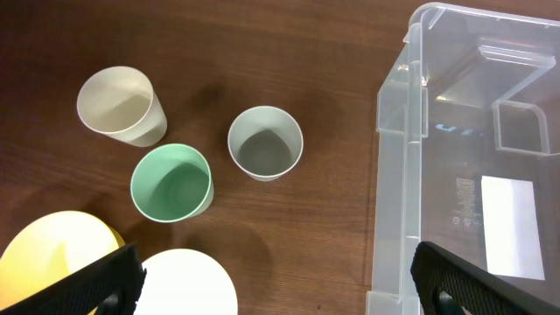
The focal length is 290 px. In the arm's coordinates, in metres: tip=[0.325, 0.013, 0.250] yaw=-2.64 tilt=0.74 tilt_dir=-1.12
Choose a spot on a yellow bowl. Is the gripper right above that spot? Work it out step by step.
Yellow bowl: at (66, 240)
Going straight down, the gripper lands at: (268, 246)
Gap right in the picture: about -0.236 m
Gap up in the picture: about 0.003 m
Picture right, in the arm's axes = (cos(yaw), sin(yaw)) = (cos(-2.64), sin(-2.64)) = (-0.877, -0.481)
Picture up, in the arm's axes = (-sin(yaw), cos(yaw)) = (0.481, -0.877)
Move = gap right * picture right + gap up * picture up = -0.236 * (-0.877, -0.481) + 0.003 * (0.481, -0.877) = (0.208, 0.111) m
Goal = tip + move = (0.325, 0.013) + (0.208, 0.111) = (0.533, 0.124) m
Distance to move = sqrt(0.208^2 + 0.111^2) = 0.236 m
Lined up (within 0.02 m)? 0.236 >= 0.02, so no
